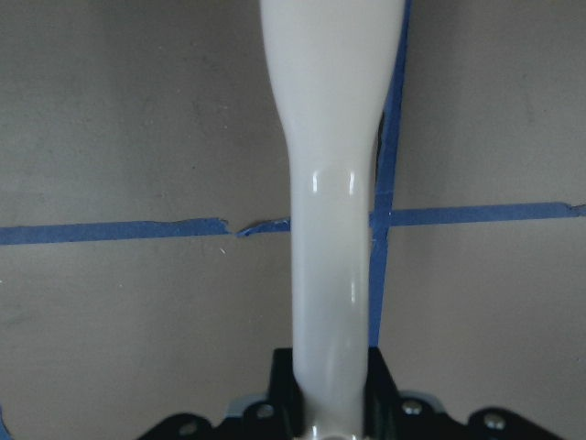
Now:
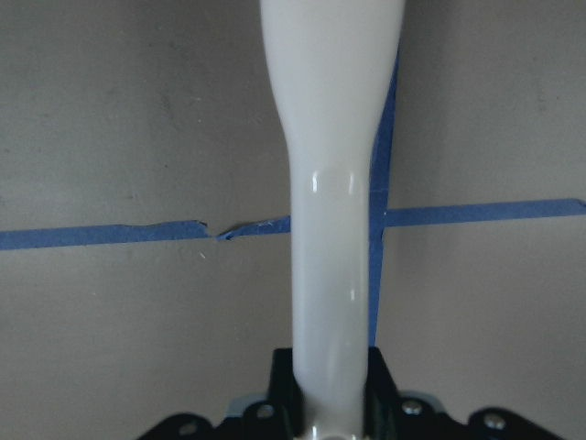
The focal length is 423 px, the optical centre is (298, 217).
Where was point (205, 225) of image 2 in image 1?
[226, 222]
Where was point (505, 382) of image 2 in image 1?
[500, 376]
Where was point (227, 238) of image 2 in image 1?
[246, 235]
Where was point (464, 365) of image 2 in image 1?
[462, 359]
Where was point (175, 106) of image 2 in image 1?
[204, 114]
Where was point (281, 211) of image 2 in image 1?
hidden
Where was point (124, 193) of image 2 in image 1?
[154, 192]
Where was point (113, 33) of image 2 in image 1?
[152, 48]
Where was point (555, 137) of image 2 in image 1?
[543, 146]
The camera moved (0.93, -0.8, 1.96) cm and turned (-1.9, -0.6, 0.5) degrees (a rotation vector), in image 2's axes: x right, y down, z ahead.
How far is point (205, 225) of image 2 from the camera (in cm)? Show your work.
Same point in image 1: (226, 222)
Lens distortion: small
With the camera's turn undone = (226, 222) rotated by (1.9, 0.6, -0.5) degrees = (231, 209)
Parallax in x = 231 - 205 = 26 px
Pixels from centre = 231 - 298 = -67 px
Depth = (focal length * move right - pixels from centre * move ahead) / parallax = (423 * 0.93 - (-67) * 1.96) / 26 = (393.39 - (-131.32)) / 26 = 524.71 / 26 = 20.2 cm
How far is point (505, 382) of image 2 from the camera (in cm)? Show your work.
Same point in image 1: (500, 376)
Lens distortion: small
With the camera's turn undone = (500, 376) rotated by (1.9, 0.6, -0.5) degrees = (504, 359)
Parallax in y = 359 - 382 = -23 px
Pixels from centre = 359 - 217 = 142 px
Depth = (focal length * move down - pixels from centre * move ahead) / parallax = (423 * (-0.8) - 142 * 1.96) / (-23) = (-338.4 - 278.32) / (-23) = -616.72 / (-23) = 26.8 cm
